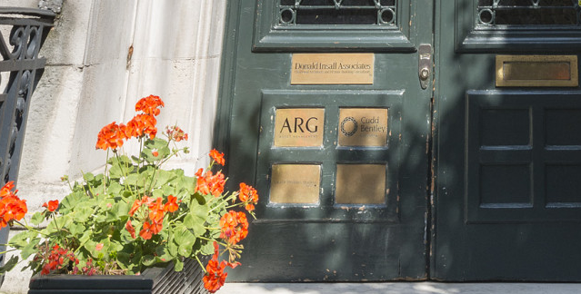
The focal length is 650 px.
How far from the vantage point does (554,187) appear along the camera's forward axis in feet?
12.6

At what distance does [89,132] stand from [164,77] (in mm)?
529

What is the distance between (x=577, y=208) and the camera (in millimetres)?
3801

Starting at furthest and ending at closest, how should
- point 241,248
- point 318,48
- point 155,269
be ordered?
1. point 318,48
2. point 241,248
3. point 155,269

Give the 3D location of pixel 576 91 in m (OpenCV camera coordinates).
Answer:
(1.79, -0.34, 3.81)

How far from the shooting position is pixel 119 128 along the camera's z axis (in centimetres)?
324

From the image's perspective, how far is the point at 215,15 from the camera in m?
4.11

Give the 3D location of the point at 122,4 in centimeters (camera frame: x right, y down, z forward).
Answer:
(-91, -81, 382)

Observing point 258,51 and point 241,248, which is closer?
point 241,248

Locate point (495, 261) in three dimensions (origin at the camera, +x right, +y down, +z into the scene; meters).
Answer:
(1.27, 0.71, 3.91)

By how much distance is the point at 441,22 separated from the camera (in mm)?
4005

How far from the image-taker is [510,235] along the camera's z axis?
154 inches

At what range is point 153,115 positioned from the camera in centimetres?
333

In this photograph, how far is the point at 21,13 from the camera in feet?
10.8

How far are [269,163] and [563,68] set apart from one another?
1.95m

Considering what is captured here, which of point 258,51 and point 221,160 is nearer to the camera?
point 221,160

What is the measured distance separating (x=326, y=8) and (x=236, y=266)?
67.2 inches

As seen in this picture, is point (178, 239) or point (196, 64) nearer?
point (178, 239)

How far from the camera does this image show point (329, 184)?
13.6 ft

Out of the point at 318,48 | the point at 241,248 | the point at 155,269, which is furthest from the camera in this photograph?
the point at 318,48

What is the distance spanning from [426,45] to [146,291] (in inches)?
87.2

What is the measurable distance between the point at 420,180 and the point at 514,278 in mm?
824

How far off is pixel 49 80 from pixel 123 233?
1.07 meters
